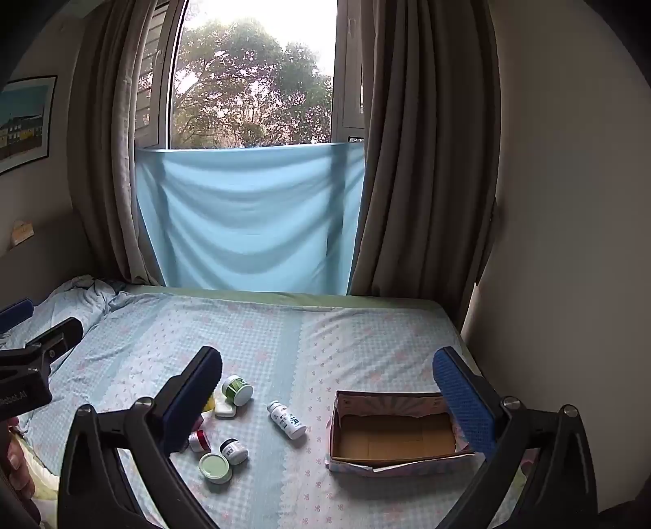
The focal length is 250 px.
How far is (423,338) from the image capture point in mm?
813

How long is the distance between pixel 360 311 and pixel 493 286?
56.6cm

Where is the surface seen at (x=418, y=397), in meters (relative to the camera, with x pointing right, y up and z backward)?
(0.217, -0.281, -0.505)

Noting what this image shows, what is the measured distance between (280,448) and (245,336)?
422 millimetres

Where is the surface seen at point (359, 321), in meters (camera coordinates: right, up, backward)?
(0.124, -0.160, -0.895)

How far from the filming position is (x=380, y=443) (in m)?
0.486

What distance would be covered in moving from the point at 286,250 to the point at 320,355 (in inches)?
24.41

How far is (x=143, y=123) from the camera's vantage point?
87.4 centimetres

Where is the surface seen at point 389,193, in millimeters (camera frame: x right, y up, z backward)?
(244, 316, -877)

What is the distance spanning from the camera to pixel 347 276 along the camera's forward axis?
4.136ft

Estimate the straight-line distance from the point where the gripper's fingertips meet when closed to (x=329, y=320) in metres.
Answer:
0.780

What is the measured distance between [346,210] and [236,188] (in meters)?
0.535

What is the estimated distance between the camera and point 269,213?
112.6 centimetres

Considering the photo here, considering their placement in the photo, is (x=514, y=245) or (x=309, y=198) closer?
(x=514, y=245)

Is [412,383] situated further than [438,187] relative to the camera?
No

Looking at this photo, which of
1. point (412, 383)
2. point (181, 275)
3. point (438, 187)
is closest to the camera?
point (412, 383)

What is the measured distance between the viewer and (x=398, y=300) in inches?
40.52

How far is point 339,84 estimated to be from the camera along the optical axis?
85.3cm

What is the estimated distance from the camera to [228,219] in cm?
113.8

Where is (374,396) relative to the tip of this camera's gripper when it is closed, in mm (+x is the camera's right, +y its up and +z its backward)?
(112, -234, -387)

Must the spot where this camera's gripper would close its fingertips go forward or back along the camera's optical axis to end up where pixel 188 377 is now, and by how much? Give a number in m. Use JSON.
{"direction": "back", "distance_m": 0.045}

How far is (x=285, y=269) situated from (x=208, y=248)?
1.415 feet

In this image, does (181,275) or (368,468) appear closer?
(368,468)

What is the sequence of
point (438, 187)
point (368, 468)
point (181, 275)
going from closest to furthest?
point (368, 468) < point (438, 187) < point (181, 275)

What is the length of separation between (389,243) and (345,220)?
10.83 inches

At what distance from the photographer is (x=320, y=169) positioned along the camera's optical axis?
1.035 m

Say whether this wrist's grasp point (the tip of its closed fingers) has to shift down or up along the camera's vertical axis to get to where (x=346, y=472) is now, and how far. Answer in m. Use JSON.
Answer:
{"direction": "down", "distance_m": 0.386}
